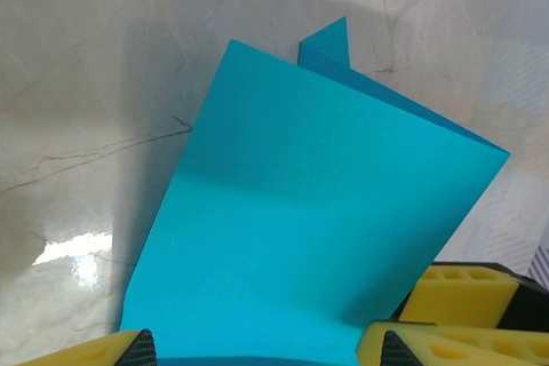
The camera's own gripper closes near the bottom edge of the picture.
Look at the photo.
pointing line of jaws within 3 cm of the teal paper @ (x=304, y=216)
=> Yes
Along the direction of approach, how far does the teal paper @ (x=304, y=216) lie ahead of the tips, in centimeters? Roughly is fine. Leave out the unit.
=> 4
